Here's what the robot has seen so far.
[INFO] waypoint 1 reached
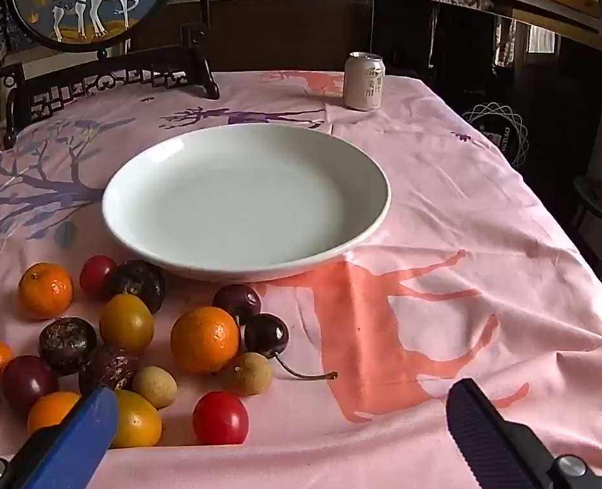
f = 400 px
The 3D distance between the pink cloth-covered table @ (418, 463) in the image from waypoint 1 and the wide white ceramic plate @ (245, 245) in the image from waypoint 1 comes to 20.8 cm.
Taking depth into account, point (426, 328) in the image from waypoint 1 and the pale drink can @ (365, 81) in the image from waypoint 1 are 45.4 cm apart.
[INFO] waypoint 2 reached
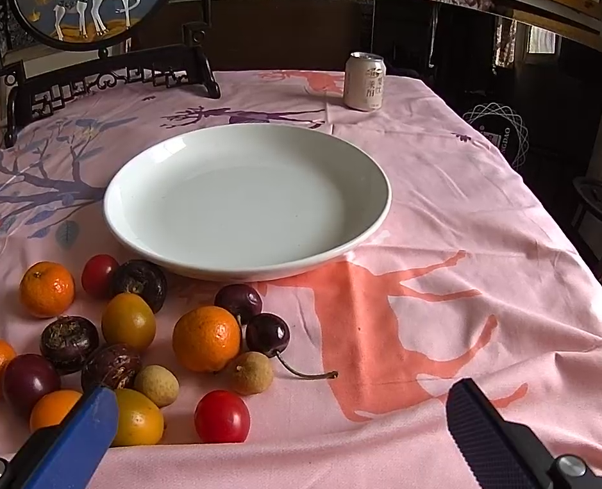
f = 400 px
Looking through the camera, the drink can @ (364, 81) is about 58.8 cm away.
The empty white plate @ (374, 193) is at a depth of 35.3 cm.
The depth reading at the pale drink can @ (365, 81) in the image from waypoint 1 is 58.5 cm.
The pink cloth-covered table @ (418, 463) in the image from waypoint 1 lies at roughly 17.7 cm from the camera.
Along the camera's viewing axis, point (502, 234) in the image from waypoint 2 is 34.3 cm out.
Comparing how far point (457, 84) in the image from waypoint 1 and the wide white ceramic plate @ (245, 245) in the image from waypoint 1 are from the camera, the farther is point (457, 84) in the image from waypoint 1.
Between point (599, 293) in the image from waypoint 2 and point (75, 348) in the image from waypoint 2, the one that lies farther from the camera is point (599, 293) in the image from waypoint 2.
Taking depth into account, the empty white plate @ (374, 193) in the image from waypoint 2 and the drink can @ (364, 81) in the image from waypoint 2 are 32.0 cm apart.
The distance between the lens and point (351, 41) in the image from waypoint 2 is 120.9 cm.
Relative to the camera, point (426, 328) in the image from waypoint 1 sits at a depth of 25.9 cm.
